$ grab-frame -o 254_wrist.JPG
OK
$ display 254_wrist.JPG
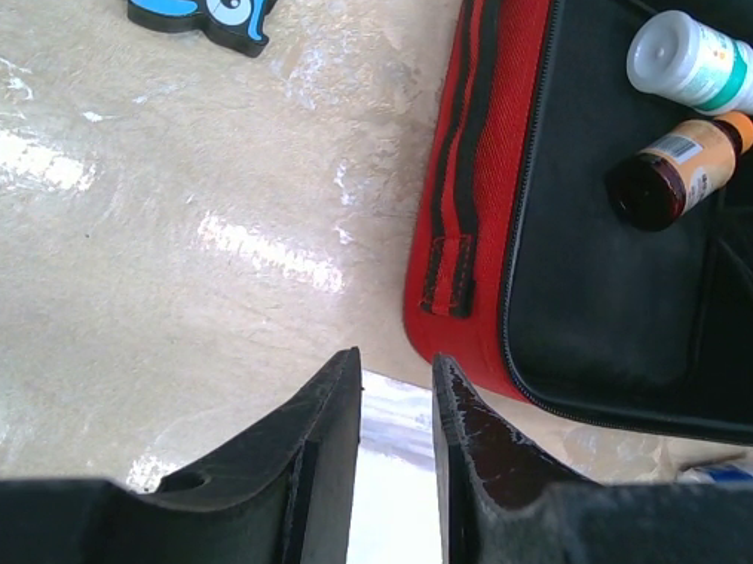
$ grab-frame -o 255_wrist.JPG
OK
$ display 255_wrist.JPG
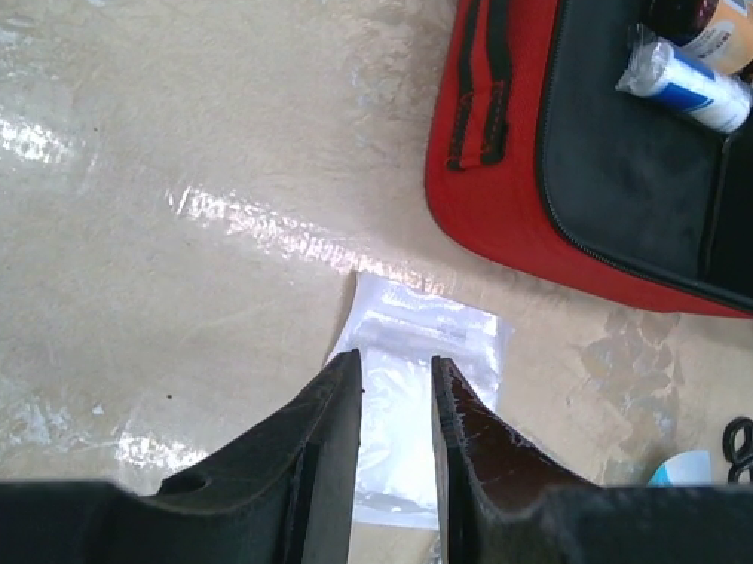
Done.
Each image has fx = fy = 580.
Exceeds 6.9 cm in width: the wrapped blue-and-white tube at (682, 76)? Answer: No.
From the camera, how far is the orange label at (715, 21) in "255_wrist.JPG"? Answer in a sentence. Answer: The depth is 31.7 cm.
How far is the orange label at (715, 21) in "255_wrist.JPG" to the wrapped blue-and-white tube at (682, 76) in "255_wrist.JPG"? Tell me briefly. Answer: Around 3.4 cm, point to point.
